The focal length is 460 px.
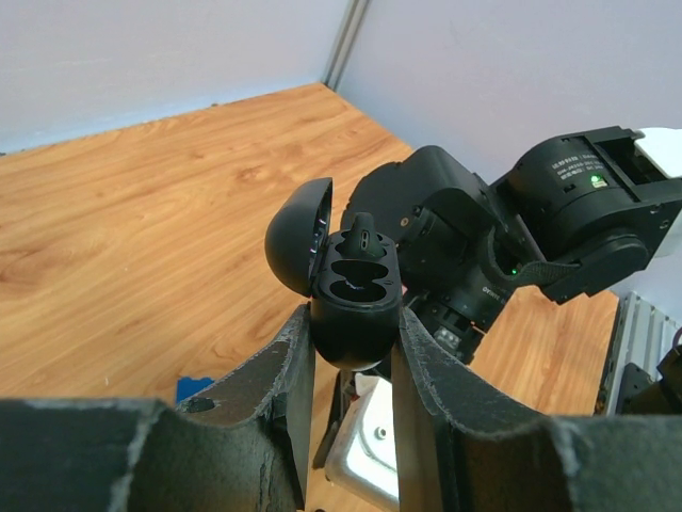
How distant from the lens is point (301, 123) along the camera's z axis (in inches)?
31.81

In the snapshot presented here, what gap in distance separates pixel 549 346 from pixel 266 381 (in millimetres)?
631

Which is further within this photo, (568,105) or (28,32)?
(568,105)

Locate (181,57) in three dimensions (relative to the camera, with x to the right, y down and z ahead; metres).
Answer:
(-0.220, -0.276, 0.647)

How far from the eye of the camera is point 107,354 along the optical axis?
0.409 m

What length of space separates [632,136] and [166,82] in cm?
59.9

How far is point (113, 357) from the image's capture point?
0.409 meters

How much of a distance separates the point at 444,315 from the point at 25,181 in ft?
1.585

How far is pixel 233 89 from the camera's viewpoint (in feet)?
2.537

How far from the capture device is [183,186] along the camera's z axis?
59.1 centimetres

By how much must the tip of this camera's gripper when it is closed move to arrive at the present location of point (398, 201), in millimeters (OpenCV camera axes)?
(24, -46, 79)

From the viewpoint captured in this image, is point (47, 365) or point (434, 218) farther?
point (47, 365)

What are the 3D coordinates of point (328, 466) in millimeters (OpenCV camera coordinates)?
(-5, 91, 198)

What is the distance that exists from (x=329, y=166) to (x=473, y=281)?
51.6 cm

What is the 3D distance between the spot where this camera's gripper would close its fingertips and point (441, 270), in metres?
0.110

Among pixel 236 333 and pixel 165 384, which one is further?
pixel 236 333

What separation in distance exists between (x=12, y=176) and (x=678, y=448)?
2.017 feet

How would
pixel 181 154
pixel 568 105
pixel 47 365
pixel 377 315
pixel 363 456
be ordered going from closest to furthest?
pixel 377 315
pixel 363 456
pixel 47 365
pixel 181 154
pixel 568 105

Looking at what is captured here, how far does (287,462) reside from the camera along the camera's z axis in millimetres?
77

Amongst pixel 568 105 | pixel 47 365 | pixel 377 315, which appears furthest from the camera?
pixel 568 105

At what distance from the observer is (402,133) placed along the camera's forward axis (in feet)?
3.129

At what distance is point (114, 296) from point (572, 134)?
41.5cm

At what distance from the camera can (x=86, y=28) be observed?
52.1 cm

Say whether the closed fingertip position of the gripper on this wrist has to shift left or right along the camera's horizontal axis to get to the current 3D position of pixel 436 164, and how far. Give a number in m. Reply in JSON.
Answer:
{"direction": "right", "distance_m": 0.042}

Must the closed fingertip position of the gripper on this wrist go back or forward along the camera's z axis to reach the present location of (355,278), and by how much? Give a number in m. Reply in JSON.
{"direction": "back", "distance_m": 0.019}

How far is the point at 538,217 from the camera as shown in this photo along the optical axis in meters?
0.251

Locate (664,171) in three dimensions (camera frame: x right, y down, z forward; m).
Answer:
(0.173, -0.045, 0.237)
